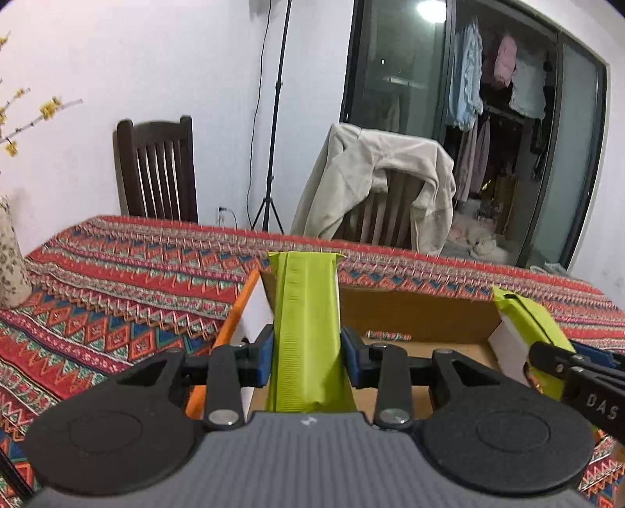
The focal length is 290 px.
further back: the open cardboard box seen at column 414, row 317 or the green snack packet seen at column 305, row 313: open cardboard box
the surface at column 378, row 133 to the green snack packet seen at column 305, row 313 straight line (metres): 1.038
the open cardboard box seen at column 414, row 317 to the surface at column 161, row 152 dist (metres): 0.867
